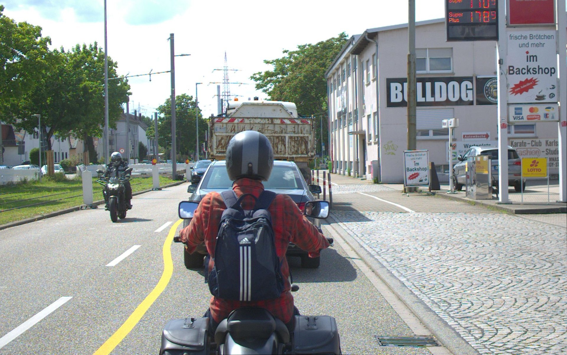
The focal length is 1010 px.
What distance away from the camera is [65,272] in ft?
44.3

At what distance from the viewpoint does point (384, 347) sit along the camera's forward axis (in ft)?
27.4

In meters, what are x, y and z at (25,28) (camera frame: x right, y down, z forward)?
(-14.87, -8.39, 58.82)

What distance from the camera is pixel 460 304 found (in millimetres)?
10199

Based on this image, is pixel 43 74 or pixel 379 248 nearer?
pixel 379 248

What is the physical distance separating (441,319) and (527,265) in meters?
4.10

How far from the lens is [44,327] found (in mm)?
9132

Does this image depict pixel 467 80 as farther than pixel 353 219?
Yes

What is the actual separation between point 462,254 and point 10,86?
147ft

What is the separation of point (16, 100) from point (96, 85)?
11.2 metres

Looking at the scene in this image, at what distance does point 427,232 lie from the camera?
19314 mm

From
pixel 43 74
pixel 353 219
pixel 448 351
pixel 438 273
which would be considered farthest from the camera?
pixel 43 74

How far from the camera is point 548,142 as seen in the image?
163 ft

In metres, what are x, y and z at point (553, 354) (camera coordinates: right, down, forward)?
(2.05, 1.36, 7.64)

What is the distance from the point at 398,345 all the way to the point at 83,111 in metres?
68.4

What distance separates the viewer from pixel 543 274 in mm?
12270

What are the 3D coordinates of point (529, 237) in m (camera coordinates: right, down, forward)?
(4.18, 1.06, 17.09)

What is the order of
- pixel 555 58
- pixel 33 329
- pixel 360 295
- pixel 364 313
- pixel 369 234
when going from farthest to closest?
pixel 555 58
pixel 369 234
pixel 360 295
pixel 364 313
pixel 33 329

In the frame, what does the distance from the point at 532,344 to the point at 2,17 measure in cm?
5535

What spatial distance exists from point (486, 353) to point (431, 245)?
8.76m

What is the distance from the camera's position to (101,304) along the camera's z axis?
10610 millimetres

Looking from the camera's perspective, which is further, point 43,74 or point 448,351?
point 43,74

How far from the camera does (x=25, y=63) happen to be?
194ft
